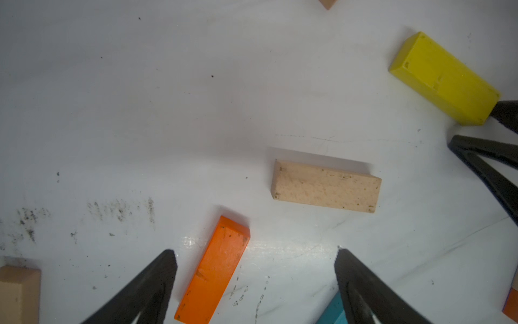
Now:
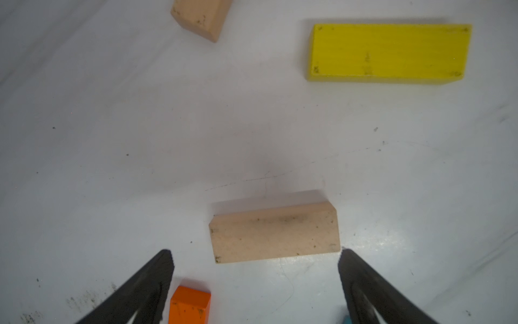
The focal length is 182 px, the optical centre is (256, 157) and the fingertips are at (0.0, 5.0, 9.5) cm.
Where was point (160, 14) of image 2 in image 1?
out of view
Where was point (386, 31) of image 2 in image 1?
[457, 64]
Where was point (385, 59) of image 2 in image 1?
[449, 83]
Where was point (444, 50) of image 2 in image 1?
[483, 100]
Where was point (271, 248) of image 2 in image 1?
[324, 197]
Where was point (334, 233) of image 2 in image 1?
[375, 197]
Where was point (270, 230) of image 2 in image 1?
[329, 182]
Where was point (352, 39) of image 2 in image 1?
[437, 56]
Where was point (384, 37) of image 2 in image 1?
[455, 68]
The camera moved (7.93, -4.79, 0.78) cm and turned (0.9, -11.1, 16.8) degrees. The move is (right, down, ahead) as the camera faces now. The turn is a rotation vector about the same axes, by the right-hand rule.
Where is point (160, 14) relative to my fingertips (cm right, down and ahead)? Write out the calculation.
Same point in image 1: out of view, so can't triangulate
Depth by eye: about 12.8 cm
Right of the camera: about -6.7 cm
Down from the camera: about -9.4 cm
Offset = (right, down, depth) - fingertips = (-6.7, -9.4, 12.8) - (0.0, 5.0, 9.5) = (-6.7, -14.4, 3.3) cm
Between the fingers? no
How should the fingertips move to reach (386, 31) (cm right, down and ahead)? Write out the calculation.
Same point in image 1: (457, 64)
Lens distortion: small
With the camera's turn undone = (457, 64) rotated by (-0.9, 11.1, -16.8) degrees = (503, -31)
Disparity in x = 503 - 386 = 117 px
Pixels from centre = 503 - 256 = 247 px
Depth = (focal length * move right - pixels from centre * move ahead) / disparity = (182 * 7.93 - 247 * 0.78) / 117 = (1443.26 - 192.66) / 117 = 1250.6 / 117 = 10.7 cm
Right of the camera: about 7.7 cm
Down from the camera: about -7.0 cm
Offset = (right, down, depth) - fingertips = (7.7, -7.0, 10.7) - (0.0, 5.0, 9.5) = (7.7, -12.0, 1.2) cm
Between the fingers? no
